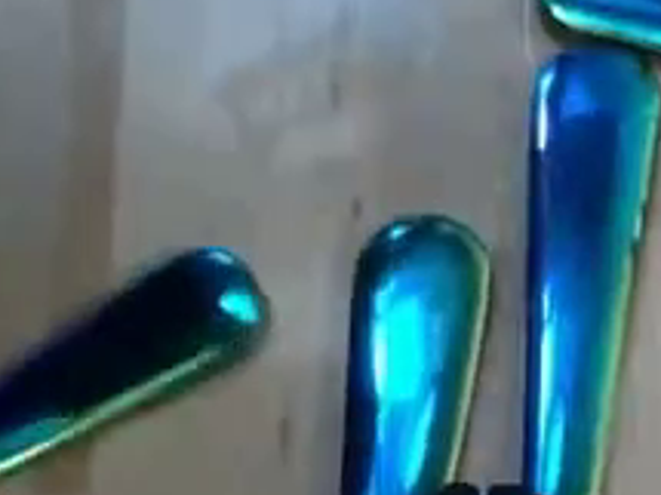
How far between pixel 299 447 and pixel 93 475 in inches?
1.23

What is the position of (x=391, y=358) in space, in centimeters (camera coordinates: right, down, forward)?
(0.9, 1.5, 13.7)

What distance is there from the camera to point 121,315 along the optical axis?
0.154m

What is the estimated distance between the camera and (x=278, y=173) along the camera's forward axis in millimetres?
163

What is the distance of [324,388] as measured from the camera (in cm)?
14.5

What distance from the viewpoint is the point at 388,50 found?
16.9 cm

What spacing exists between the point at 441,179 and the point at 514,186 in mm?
11

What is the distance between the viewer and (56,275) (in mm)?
163

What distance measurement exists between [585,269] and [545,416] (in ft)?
0.073

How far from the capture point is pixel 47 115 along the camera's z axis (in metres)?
0.178

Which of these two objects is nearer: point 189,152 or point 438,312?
point 438,312

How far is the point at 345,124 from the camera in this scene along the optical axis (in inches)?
6.47

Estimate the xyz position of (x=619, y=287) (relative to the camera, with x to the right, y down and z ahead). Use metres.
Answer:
(0.041, 0.006, 0.138)

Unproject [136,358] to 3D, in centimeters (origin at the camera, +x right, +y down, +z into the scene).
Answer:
(-2.9, 1.7, 15.0)

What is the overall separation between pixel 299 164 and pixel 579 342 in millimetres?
55

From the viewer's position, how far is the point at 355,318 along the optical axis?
5.67 inches

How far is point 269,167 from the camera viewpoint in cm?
16.4

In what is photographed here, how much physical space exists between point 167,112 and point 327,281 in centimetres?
4.3
